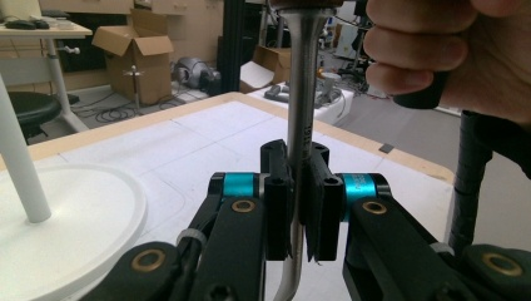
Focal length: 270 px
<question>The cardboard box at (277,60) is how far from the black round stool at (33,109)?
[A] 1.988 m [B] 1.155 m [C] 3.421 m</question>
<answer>A</answer>
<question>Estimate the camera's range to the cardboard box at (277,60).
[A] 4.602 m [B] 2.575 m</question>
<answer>B</answer>
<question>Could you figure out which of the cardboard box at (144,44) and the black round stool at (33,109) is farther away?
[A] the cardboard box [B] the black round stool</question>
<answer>A</answer>
